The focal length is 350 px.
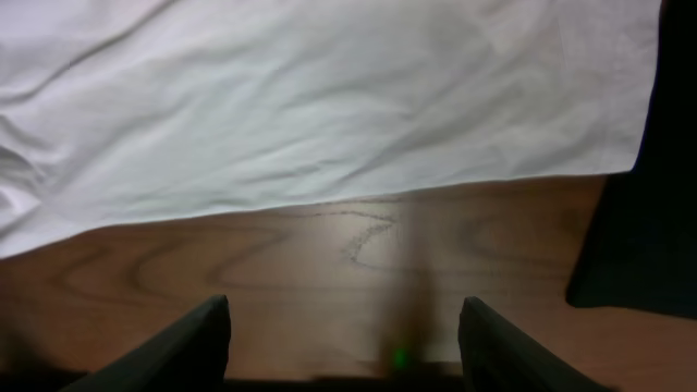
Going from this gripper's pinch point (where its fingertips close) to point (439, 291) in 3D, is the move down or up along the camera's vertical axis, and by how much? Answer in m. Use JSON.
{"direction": "down", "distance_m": 0.049}

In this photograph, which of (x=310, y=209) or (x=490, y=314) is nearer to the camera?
(x=490, y=314)

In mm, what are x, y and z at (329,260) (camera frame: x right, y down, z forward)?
(-14, 58, 310)

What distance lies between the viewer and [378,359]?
0.360 m

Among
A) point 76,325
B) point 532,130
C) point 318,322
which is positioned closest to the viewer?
point 532,130

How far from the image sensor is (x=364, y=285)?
1.041 ft

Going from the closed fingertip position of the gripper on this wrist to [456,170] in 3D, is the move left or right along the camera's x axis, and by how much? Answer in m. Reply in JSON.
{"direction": "right", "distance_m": 0.080}

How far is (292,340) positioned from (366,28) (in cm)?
30.2

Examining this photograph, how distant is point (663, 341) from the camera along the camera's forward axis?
29.4cm

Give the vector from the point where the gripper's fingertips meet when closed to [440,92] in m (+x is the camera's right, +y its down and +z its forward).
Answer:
(0.062, -0.102, 0.136)

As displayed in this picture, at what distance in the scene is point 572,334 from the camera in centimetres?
30.6

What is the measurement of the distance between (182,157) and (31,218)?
195 millimetres

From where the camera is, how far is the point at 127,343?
41.6cm

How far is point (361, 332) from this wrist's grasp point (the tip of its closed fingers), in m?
0.271

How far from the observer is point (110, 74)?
0.262 meters

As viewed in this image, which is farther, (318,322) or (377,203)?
(318,322)

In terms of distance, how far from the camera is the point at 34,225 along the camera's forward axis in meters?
0.349

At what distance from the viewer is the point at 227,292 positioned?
349 millimetres

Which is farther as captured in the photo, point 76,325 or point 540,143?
point 76,325

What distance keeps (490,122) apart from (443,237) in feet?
0.318

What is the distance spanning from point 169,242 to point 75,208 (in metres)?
0.094

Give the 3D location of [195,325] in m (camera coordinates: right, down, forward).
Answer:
(-0.032, 0.028, 0.074)

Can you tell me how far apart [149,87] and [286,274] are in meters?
0.190

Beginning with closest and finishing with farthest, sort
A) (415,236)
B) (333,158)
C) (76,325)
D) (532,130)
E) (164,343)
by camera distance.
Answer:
(164,343) → (532,130) → (333,158) → (415,236) → (76,325)

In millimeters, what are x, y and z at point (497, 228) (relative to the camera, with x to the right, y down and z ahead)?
(116, 26, 270)

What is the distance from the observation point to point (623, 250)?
10.11 inches

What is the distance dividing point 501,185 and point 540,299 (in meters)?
0.115
